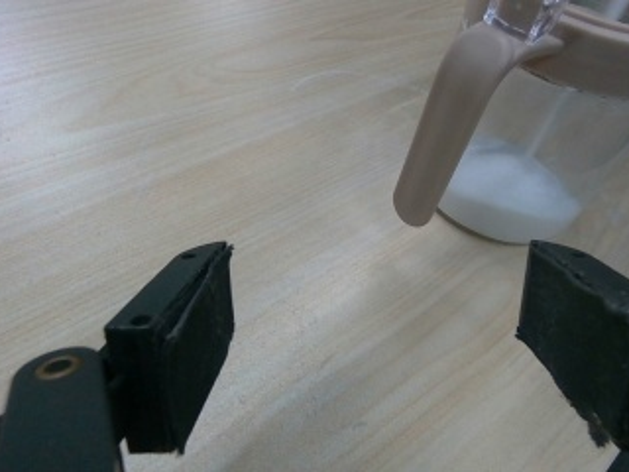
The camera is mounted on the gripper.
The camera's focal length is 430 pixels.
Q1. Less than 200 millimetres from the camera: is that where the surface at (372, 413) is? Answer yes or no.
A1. Yes

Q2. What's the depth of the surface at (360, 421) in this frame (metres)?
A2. Its depth is about 0.135 metres.

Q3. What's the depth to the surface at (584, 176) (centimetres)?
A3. I'd say 15.6 centimetres.

